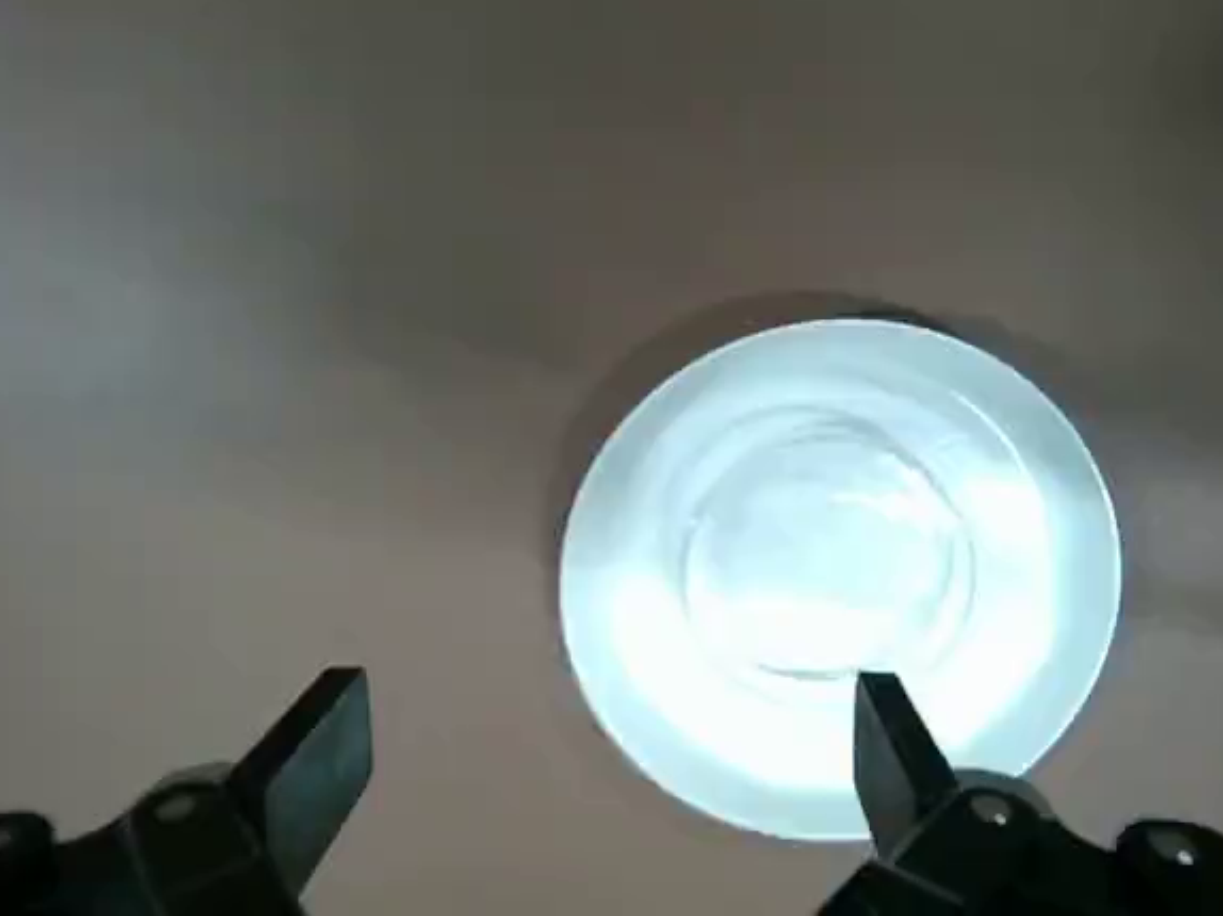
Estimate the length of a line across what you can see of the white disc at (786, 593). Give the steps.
True size: about 18.6 cm
Edges: (577, 678), (1095, 470)
Apparent size = sqrt((1095 - 577)^2 + (678 - 470)^2) = 558 px
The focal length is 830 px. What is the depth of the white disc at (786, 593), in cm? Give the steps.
Distance from the camera = focal length * true size / apparent size = 830 * 18.6 / 558 = 27.7 cm
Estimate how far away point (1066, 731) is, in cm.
29.8
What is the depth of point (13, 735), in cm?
31.2
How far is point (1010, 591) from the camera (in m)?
0.284
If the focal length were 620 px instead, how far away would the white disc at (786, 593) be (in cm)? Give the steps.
Distance from the camera = focal length * true size / apparent size = 620 * 18.6 / 558 = 20.7 cm
